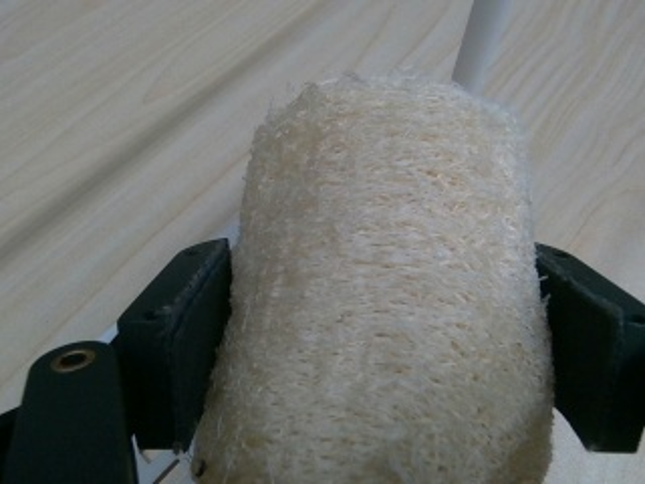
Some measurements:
<question>How far is the point at (212, 412) from where the picture was taken? Answer in centimetres. A rough figure will do.</question>
<answer>7</answer>
<question>Find out if the loofah sponge @ (388, 293) is farther than 4 cm from the camera
(Y/N)</question>
<answer>Y</answer>
<question>Based on this photo, what's the distance between the point at (289, 364) and the point at (597, 412)? Answer in centimetres. A rough figure will do.</question>
<answer>5</answer>
<question>Quick one: depth of the point at (452, 311)? Answer in centimetres. A rough figure will do.</question>
<answer>6</answer>
<question>Say the depth of the point at (597, 412). Answer in centimetres. A rough figure will do.</question>
<answer>7</answer>
<question>Find which of the point at (623, 162) and the point at (472, 335) lies farther from the camera.</question>
<answer>point at (623, 162)</answer>
<question>Say the depth of the point at (212, 285). Answer in centimetres. A rough figure will do.</question>
<answer>8</answer>
<question>Find the distance between the point at (289, 364) and the camera. Answer in centimetres. A rough figure will do.</question>
<answer>6</answer>
